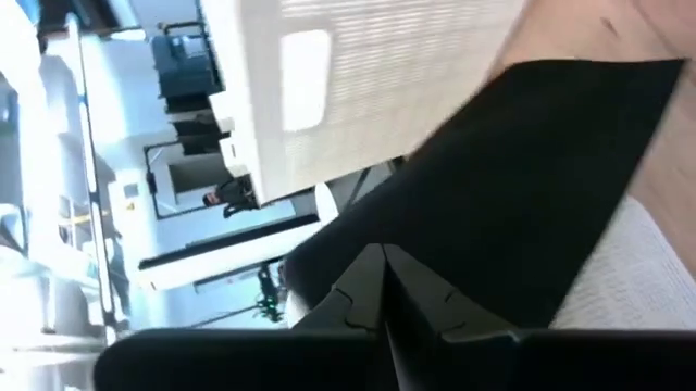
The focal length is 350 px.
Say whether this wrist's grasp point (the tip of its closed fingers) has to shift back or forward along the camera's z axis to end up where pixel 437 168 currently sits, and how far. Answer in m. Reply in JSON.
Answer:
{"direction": "forward", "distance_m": 0.060}

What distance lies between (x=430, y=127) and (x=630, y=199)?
169mm

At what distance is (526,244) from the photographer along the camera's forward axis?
138 mm

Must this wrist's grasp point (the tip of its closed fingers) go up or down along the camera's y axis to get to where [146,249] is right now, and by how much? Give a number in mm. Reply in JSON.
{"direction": "down", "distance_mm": 521}

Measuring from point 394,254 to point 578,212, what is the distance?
0.302ft

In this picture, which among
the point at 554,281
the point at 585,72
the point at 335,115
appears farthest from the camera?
the point at 335,115

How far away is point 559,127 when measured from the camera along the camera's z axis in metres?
0.164

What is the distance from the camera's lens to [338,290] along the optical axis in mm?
73

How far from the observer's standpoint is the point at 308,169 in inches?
12.31

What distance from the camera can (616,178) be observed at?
0.468 feet

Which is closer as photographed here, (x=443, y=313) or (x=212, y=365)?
(x=212, y=365)

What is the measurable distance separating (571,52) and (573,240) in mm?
172

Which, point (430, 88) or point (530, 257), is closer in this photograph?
point (530, 257)

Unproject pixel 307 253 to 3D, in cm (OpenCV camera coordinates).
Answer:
(-2.0, 2.4, 15.7)

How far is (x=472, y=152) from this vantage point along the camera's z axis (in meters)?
0.170

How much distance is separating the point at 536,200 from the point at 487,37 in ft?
0.560

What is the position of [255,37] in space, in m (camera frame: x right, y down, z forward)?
(-0.050, -0.085, 0.183)

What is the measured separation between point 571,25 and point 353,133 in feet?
0.558

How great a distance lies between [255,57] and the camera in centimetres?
19.4

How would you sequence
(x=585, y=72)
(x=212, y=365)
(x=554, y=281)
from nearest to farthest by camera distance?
(x=212, y=365)
(x=554, y=281)
(x=585, y=72)

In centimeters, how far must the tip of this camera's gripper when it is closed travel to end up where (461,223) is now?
5.5

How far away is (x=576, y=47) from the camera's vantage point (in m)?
0.236

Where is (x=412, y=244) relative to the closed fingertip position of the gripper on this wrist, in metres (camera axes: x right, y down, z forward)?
(0.016, 0.000, 0.039)

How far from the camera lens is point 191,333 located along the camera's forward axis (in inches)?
1.42

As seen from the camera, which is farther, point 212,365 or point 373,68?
point 373,68

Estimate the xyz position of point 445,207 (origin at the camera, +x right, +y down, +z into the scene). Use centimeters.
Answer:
(4.1, 0.4, 15.5)

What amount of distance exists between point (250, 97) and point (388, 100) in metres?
0.111
